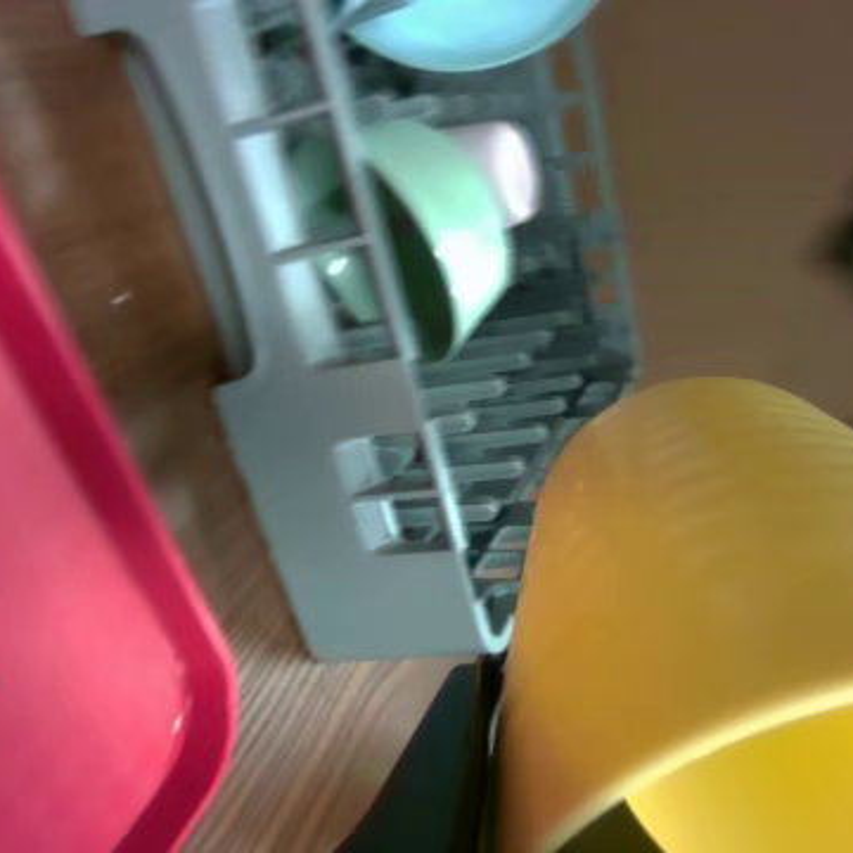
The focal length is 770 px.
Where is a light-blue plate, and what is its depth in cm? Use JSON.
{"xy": [456, 36], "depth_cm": 41.3}
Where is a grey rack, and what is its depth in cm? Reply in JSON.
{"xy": [394, 449], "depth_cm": 35.7}
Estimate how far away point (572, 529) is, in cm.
9.5
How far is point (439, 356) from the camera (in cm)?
34.7
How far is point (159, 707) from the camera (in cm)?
31.0
